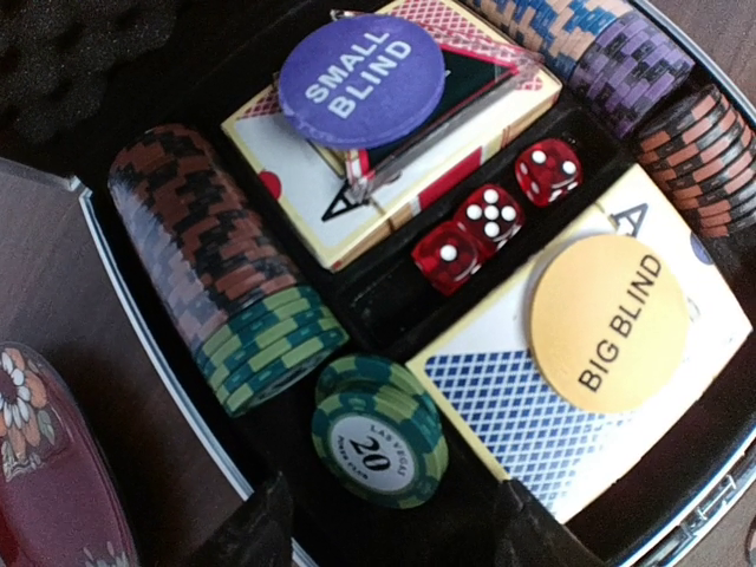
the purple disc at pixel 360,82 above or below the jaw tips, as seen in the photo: above
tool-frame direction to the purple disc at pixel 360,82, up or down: up
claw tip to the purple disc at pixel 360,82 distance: 11 cm
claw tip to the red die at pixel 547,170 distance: 10 cm
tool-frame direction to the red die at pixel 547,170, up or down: up
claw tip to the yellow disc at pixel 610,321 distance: 7 cm
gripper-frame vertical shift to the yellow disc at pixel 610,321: up: 4 cm
